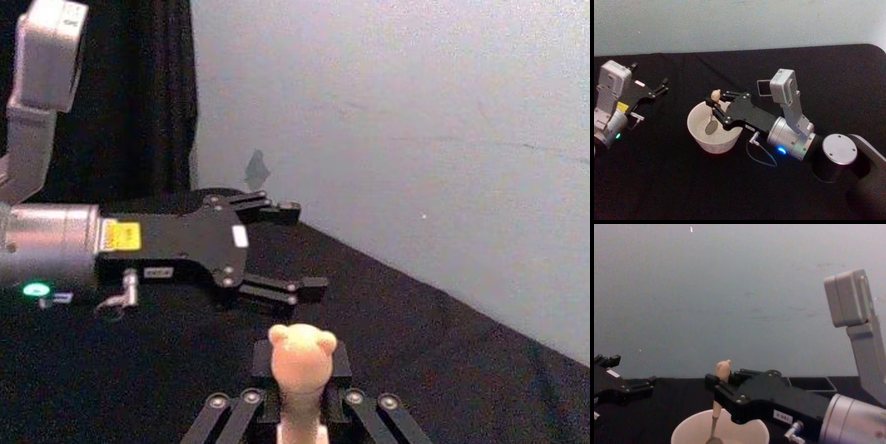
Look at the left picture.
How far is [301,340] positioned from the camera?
0.139 metres

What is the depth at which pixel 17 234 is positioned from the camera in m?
0.283

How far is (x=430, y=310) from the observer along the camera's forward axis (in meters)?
0.521

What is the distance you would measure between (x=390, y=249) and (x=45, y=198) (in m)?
0.627

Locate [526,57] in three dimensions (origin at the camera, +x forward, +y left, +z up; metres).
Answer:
(0.439, -0.207, 0.148)

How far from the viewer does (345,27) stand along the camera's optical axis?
1.964ft

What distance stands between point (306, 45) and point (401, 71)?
0.169 meters

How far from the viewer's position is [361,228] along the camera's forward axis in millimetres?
651

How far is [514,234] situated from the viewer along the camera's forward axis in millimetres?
487

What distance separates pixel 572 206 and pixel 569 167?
3.4 centimetres

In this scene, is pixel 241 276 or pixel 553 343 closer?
pixel 241 276

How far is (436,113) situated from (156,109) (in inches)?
21.78

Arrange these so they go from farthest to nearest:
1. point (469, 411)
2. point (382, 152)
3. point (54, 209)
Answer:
point (382, 152), point (469, 411), point (54, 209)

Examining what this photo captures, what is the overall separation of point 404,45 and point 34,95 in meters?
0.422

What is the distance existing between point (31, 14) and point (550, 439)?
41.6 centimetres

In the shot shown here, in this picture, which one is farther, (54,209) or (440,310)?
(440,310)

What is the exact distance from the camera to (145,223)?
330 mm

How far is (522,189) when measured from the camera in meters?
0.470

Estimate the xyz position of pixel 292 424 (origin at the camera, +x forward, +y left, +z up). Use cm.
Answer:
(14.8, 0.1, -5.9)

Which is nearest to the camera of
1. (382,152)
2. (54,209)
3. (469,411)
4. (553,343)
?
(54,209)

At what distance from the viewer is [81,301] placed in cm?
32.5

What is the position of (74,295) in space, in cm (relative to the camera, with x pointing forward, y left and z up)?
(31.4, 14.2, -4.7)

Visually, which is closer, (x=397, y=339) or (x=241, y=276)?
(x=241, y=276)
